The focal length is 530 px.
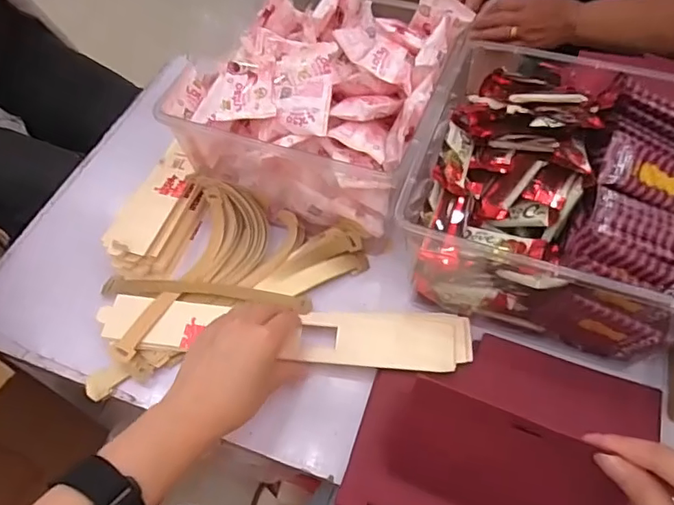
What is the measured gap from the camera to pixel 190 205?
58.6cm

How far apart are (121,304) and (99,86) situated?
1.945ft

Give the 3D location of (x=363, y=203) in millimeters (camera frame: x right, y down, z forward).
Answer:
(26, -50, 531)

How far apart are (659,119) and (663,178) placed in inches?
2.18

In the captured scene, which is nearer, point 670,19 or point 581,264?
point 581,264

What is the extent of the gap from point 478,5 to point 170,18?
1.123 m

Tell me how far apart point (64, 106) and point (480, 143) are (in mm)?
750

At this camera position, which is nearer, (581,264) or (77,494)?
(77,494)

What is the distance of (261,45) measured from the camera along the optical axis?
0.557 meters

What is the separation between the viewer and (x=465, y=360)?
1.585 ft

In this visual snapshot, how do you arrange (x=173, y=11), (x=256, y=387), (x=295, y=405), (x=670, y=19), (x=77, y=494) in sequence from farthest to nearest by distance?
(x=173, y=11) > (x=670, y=19) > (x=295, y=405) > (x=256, y=387) > (x=77, y=494)

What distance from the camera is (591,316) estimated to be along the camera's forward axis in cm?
42.3

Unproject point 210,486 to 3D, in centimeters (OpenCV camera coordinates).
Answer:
(-21.5, 39.8, 88.2)

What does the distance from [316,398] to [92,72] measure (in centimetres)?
76.9

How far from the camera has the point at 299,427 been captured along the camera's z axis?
1.552ft

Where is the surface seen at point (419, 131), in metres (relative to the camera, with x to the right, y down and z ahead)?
(0.072, -0.107, 0.465)

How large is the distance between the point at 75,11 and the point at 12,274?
0.958 metres

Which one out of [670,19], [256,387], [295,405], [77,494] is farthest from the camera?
[670,19]

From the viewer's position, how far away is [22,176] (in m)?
0.720

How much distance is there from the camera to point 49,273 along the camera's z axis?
0.625m

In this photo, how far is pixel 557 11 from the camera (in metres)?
0.781

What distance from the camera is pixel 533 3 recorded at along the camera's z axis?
2.551ft

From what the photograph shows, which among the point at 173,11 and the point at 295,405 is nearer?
the point at 295,405
